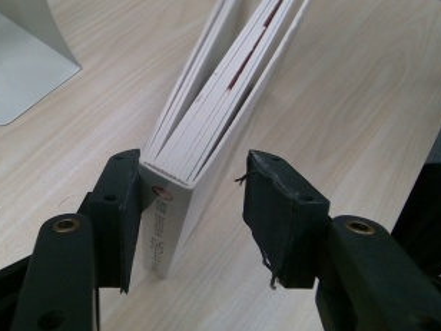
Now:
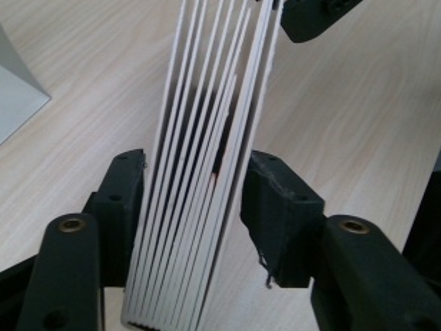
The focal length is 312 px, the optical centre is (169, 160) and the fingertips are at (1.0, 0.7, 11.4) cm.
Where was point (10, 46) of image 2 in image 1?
[52, 20]
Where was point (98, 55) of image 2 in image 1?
[125, 35]
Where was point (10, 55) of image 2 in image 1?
[50, 29]
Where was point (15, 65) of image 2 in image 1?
[52, 38]
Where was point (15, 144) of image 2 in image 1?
[47, 104]
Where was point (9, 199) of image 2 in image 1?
[40, 150]
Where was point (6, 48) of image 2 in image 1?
[47, 22]
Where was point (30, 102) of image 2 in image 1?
[63, 71]
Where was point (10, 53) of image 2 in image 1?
[50, 27]
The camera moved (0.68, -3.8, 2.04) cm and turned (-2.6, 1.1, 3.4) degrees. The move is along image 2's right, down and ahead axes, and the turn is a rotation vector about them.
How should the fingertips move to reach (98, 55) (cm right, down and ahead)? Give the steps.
Match in image 1: (125, 35)
Lens distortion: small
Without the rotation = (125, 35) rotated by (2.6, -1.1, -3.4) degrees = (110, 21)
Disparity in y = 21 − 55 = -34 px
Pixels from centre = 21 − 160 = -139 px
Depth = (focal length × move down − pixels from centre × move ahead) ÷ disparity = (312 × (-3.8) − (-139) × 2.04) ÷ (-34) = (-1185.6 − (-283.56)) ÷ (-34) = -902.04 ÷ (-34) = 26.5 cm
Right of the camera ≈ -6.1 cm
Down from the camera ≈ -9.1 cm
Offset = (right, down, depth) − fingertips = (-6.1, -9.1, 26.5) − (1.0, 0.7, 11.4) = (-7.1, -9.8, 15.1) cm
If I closed now, would that point be between the fingertips? no
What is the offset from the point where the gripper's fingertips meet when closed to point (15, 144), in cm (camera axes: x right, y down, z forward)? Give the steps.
Match in image 1: (47, 104)
Lens distortion: small
Without the rotation = (47, 104) rotated by (2.6, -1.1, -3.4) degrees = (35, 96)
Disparity in y = 96 − 144 = -48 px
Pixels from centre = 96 − 160 = -64 px
Depth = (focal length × move down − pixels from centre × move ahead) ÷ disparity = (312 × (-3.8) − (-64) × 2.04) ÷ (-48) = (-1185.6 − (-130.56)) ÷ (-48) = -1055.04 ÷ (-48) = 22.0 cm
Right of the camera = (x − centre x) × depth ÷ focal length = (15 − 169) × 22.0 ÷ 312 = -10.9 cm
Down from the camera = (y − centre y) × depth ÷ focal length = (144 − 160) × 22.0 ÷ 312 = -1.1 cm
Offset = (right, down, depth) − fingertips = (-10.9, -1.1, 22.0) − (1.0, 0.7, 11.4) = (-11.9, -1.8, 10.6) cm
If I closed now, would that point be between the fingertips? no
